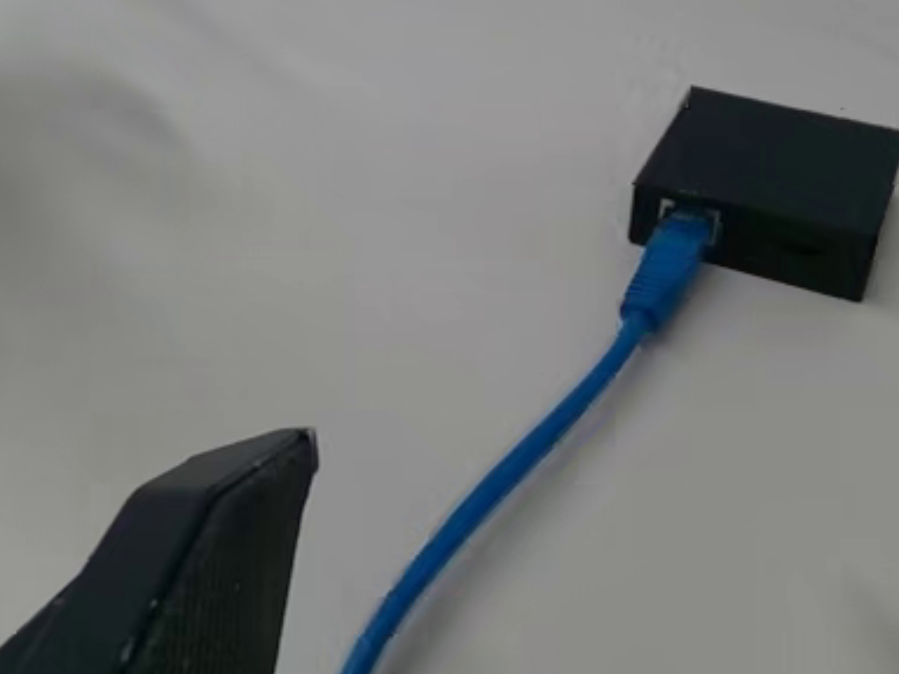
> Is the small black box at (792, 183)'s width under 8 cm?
Yes
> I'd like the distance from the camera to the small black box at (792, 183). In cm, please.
The camera is 21.2 cm from the small black box at (792, 183).
